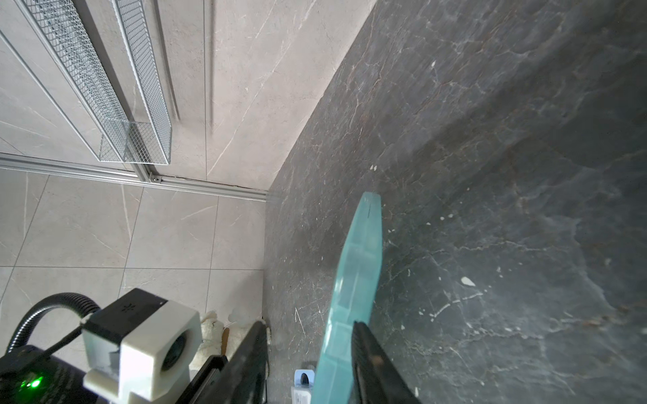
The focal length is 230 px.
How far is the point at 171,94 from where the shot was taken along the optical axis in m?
0.489

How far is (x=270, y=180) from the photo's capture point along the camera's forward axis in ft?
2.773

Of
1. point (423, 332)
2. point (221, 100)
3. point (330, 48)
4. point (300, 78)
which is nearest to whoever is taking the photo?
point (423, 332)

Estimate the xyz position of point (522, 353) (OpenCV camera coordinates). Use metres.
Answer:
(0.122, 0.082, 0.131)

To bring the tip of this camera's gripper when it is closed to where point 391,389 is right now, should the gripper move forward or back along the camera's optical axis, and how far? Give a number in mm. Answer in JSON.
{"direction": "back", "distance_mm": 36}

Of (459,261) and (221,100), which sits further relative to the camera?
(221,100)

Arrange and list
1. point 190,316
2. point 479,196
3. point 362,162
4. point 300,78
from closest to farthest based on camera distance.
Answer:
point 190,316 < point 479,196 < point 362,162 < point 300,78

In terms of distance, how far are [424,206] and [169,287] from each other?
813 millimetres

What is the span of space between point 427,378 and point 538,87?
20.8cm

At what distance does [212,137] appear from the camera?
0.617 m

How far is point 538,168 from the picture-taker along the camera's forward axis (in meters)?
0.133

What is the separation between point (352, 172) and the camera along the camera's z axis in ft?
1.042

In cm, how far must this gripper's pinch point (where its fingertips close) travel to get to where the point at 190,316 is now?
7.2

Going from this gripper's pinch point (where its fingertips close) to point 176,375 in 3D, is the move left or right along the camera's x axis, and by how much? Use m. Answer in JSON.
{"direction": "left", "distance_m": 0.071}

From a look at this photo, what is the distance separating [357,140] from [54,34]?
1.426 ft

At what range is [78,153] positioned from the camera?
2.210ft

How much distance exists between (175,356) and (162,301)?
28mm

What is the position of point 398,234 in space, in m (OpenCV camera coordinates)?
(0.087, 0.031, 0.228)

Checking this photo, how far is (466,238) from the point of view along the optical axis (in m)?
0.166

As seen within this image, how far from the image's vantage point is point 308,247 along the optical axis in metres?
0.435

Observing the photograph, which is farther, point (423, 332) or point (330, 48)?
point (330, 48)

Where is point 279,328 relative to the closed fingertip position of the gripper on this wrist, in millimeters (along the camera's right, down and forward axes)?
(-79, 235, 454)

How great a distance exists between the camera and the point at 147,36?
0.358m

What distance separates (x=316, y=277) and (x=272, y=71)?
37.1 cm

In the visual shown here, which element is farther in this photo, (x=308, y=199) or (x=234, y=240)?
(x=234, y=240)

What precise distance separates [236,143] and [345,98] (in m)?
0.389

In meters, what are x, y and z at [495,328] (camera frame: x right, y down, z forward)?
(0.118, 0.075, 0.144)
